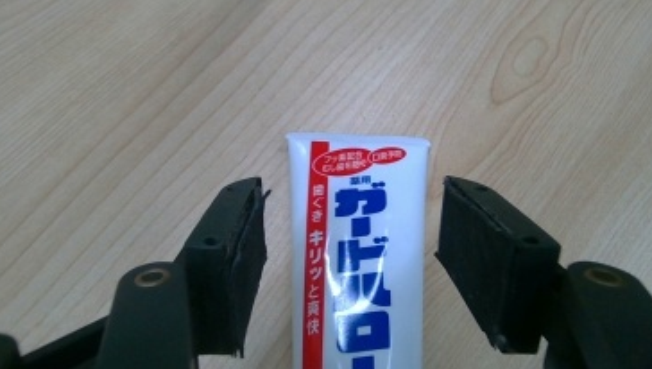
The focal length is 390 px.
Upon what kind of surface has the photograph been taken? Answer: The surface is light brown with a wood-grain pattern.
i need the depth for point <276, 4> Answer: around 8 inches
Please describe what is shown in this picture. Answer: A white tube with blue and red Japanese lettering, which appears to be toothpaste, lies between the two black jaws of a gripper on a light wood-grain surface.
